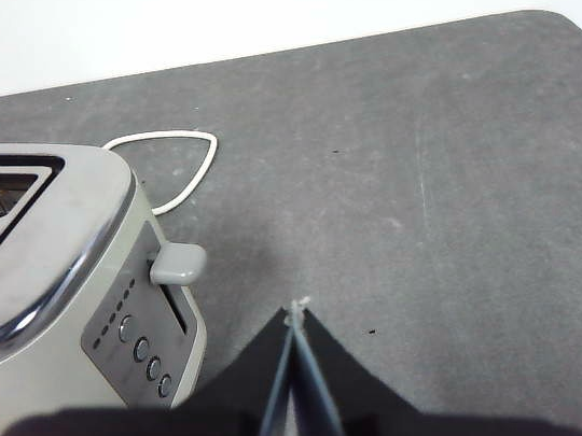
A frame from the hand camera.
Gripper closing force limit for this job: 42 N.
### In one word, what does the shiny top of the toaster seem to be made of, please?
Metal

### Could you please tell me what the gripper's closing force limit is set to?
42 N

### Tell me how far into the scene the button located at (x=141, y=350) sits, measured from the camera. Report lengths in millimetres. Use a full sentence.
The depth of the button located at (x=141, y=350) is 276 mm.

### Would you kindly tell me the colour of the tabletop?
Dark grey

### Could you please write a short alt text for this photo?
A toaster sits at the left of a worn tabletop, with a gripper reaching in from below.

